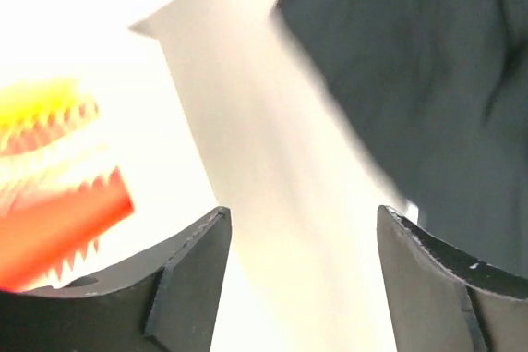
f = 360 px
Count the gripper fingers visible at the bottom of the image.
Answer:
There are two gripper fingers visible.
right of the claw: the black cloth at (462, 85)?
Answer:
Yes.
Along the approach axis only, how far from the fingertips to the black cloth at (462, 85)? Tell me briefly.
Answer:
Roughly 16.4 cm.
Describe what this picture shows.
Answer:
Two dark gripper fingers reach over a pale surface, with blurry red-orange and yellow ridged objects on a bright white area at the left and a dark cloth-like item at the upper right.
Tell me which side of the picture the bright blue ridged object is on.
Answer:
The ridged objects in view are red-orange and yellow rather than blue, and they are on the left side.
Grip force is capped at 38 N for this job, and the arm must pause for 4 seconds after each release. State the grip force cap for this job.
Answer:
The grip force cap is 38 N.
